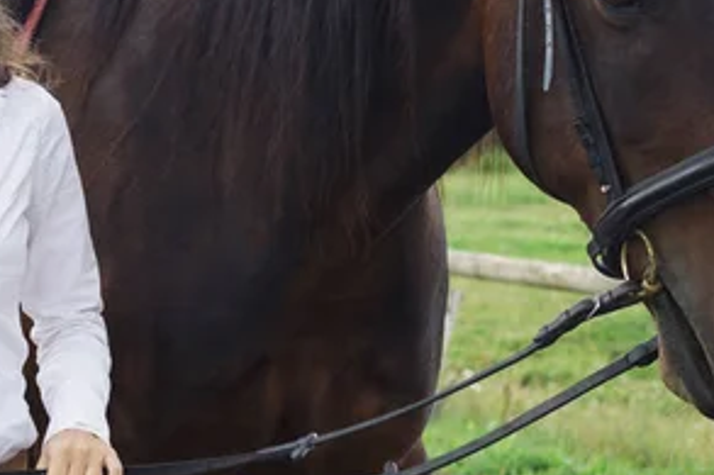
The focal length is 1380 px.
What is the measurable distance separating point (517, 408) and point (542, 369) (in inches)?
39.7

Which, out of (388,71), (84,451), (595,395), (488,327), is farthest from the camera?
(488,327)

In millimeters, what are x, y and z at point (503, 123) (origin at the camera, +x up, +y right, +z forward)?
(194, 247, 2356)

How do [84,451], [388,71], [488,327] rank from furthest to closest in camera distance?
1. [488,327]
2. [388,71]
3. [84,451]

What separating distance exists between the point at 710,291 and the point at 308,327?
0.91 metres

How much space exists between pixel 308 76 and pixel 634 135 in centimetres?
65

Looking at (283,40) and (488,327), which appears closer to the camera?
(283,40)

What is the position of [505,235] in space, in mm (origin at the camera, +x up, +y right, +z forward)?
(28, 1397, 13205)

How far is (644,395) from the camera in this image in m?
7.55

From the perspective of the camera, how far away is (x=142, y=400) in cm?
275

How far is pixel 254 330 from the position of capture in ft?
8.80

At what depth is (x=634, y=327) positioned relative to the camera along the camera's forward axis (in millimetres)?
9149

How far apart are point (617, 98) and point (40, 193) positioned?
2.96 ft

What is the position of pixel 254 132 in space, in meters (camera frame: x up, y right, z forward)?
(0.20, -0.19, 2.62)

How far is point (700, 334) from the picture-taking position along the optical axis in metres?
2.13

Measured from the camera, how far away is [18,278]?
6.68 feet

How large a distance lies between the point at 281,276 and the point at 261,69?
0.40m

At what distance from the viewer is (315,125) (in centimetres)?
256

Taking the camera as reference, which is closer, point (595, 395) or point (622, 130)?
point (622, 130)

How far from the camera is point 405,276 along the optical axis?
285 centimetres

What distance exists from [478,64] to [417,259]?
574 mm

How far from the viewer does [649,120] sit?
2.14 metres

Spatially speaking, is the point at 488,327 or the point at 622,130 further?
the point at 488,327
